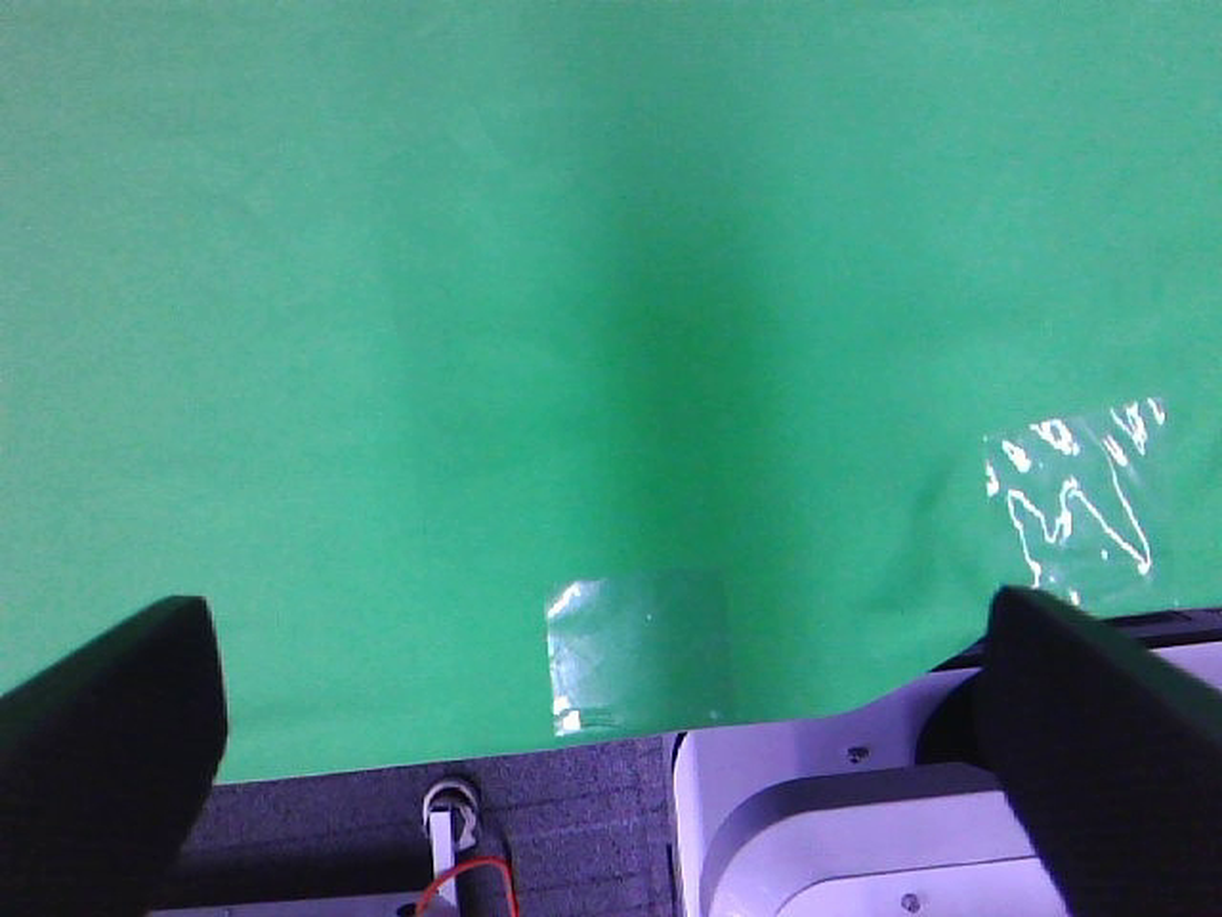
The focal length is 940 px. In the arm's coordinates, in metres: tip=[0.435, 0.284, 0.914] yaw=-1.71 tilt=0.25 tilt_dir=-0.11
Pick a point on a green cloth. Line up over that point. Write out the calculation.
Green cloth: pixel (417, 316)
Spot straight below the gripper: (599, 442)
Gap right in the image ~ -0.062 m
Gap up in the image ~ 0.042 m
Image right, in the arm's axes = (cos(yaw), sin(yaw)) = (cos(-1.71), sin(-1.71)) = (-0.139, -0.990)
Image up, in the arm's axes = (-sin(yaw), cos(yaw)) = (0.990, -0.139)
Move = gap right * image right + gap up * image up = -0.062 * (-0.139, -0.990) + 0.042 * (0.990, -0.139) = (0.050, 0.056) m
Target = tip + move = (0.435, 0.284) + (0.050, 0.056) = (0.485, 0.340) m
Distance to move = sqrt(0.050**2 + 0.056**2) = 0.075 m
Already lined up (within 0.02 m)? 0.075 >= 0.02, so no
